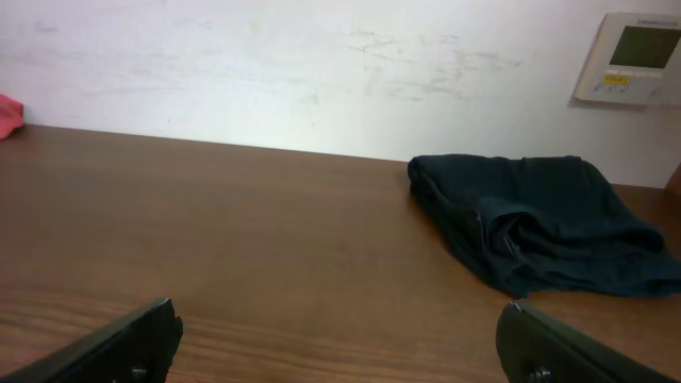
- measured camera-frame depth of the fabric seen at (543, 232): 37 centimetres
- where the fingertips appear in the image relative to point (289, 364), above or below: above
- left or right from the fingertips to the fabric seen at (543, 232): right
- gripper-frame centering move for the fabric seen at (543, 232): right: 22 centimetres, down: 13 centimetres
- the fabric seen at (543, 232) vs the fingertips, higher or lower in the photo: higher
